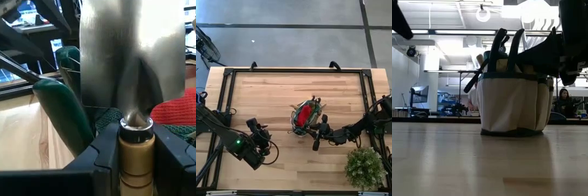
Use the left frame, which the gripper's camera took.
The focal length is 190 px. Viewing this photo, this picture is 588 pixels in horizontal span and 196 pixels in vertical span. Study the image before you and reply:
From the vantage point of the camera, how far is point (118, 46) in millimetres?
78

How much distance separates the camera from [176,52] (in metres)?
0.078

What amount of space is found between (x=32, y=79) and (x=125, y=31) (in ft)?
1.658

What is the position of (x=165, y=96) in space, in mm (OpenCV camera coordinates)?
(30, -1, 80)

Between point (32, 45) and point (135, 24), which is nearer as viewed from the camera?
point (135, 24)

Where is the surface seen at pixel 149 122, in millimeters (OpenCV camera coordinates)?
(23, 11, 82)

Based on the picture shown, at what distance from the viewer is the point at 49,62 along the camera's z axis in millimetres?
953

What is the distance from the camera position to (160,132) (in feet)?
0.278

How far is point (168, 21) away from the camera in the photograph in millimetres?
76

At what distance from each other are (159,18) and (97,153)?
0.060 m

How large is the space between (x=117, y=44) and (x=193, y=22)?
0.465 ft

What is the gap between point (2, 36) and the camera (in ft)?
0.771

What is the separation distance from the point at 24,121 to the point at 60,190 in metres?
0.400

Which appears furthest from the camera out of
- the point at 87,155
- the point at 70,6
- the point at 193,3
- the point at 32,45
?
the point at 193,3

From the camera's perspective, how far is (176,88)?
0.264ft

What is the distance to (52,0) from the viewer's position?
25.4 cm

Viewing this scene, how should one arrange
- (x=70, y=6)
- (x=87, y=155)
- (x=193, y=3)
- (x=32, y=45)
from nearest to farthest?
(x=87, y=155) < (x=32, y=45) < (x=70, y=6) < (x=193, y=3)

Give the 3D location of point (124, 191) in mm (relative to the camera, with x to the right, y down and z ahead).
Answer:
(13, 44, 88)

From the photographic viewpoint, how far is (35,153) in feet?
1.017

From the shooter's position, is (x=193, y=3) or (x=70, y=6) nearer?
(x=70, y=6)

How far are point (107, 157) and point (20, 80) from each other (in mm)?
636

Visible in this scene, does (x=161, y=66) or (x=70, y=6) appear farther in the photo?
(x=70, y=6)

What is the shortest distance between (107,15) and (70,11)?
0.493 metres
